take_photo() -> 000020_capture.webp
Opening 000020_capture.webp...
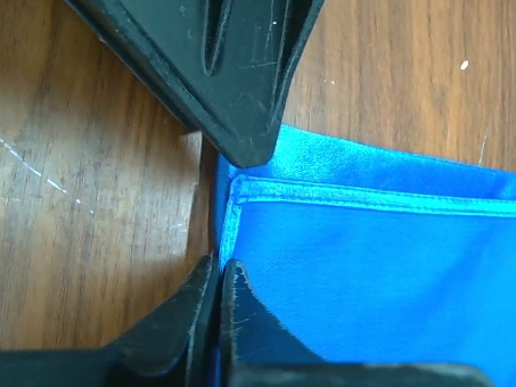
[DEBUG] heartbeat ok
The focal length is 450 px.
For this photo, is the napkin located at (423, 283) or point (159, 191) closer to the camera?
point (159, 191)
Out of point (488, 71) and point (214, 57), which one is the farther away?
point (488, 71)
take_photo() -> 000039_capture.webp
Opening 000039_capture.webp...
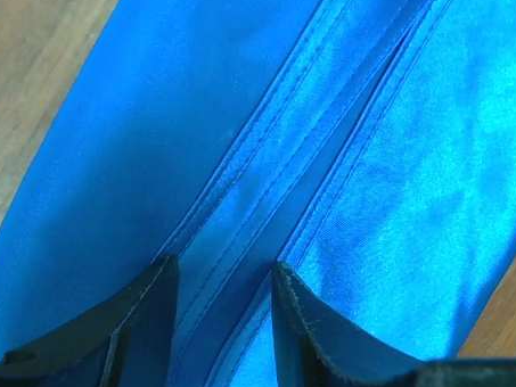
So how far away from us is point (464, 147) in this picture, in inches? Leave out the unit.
7
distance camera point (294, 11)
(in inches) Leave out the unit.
6
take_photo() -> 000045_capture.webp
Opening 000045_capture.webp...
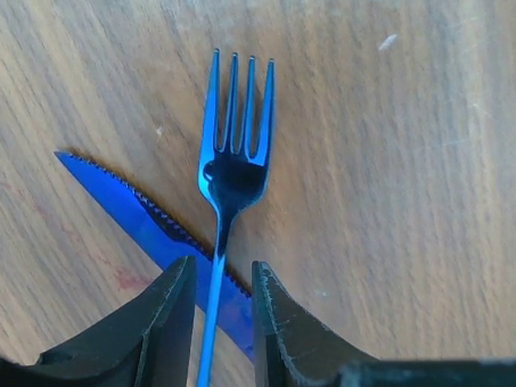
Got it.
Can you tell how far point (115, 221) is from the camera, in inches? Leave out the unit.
6
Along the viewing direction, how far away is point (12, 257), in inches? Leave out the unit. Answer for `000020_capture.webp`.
5
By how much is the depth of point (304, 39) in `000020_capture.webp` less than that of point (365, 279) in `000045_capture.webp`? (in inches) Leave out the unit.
2
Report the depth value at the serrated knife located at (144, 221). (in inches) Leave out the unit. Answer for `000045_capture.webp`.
6
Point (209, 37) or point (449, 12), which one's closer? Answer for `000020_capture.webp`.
point (209, 37)
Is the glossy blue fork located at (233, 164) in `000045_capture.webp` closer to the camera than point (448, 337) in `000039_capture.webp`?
yes
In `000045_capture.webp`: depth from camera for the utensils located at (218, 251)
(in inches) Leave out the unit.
6
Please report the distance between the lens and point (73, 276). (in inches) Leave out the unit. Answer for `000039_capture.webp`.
6
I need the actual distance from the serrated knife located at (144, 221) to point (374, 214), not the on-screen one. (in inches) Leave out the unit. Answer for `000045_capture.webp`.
3
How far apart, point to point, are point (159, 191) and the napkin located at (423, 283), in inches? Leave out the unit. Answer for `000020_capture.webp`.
5
